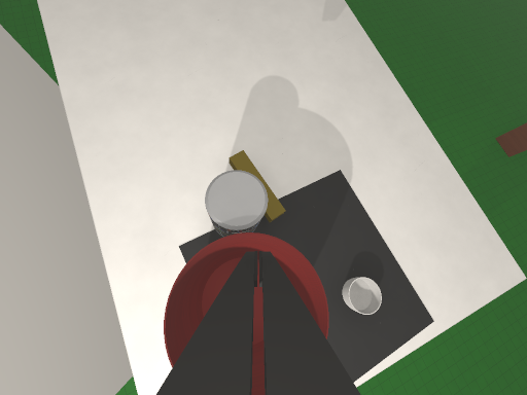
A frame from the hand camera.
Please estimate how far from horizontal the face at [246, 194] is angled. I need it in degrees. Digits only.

0

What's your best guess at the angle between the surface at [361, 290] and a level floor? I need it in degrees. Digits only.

0

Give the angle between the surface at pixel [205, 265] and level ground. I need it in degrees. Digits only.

77

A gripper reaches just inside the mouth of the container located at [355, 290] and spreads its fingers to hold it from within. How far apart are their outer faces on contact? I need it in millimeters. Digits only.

49

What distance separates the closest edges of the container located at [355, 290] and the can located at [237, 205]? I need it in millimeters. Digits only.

162

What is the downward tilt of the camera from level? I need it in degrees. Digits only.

72

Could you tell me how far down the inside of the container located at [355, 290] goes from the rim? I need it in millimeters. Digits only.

21

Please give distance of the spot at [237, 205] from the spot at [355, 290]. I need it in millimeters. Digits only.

239

